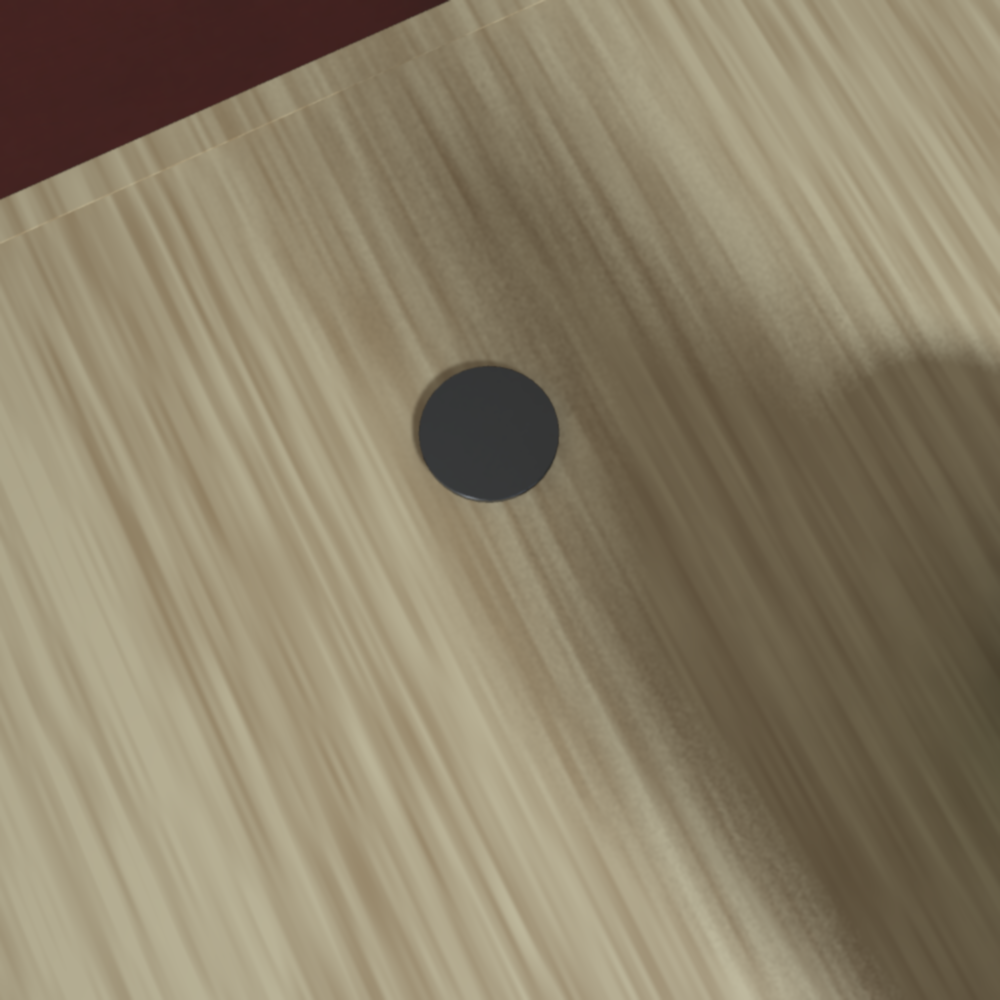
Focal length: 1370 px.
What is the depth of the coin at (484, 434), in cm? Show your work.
Physical size: about 2.5 cm
Endpoints: (419, 434), (558, 434)
Size in the image = 558 - 419 = 139 px
Distance from the camera = focal length * physical size / size in the image = 1370 * 2.5 / 139 = 24.6 cm
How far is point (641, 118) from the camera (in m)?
0.26
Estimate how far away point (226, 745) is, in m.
0.23
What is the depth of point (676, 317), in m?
0.25
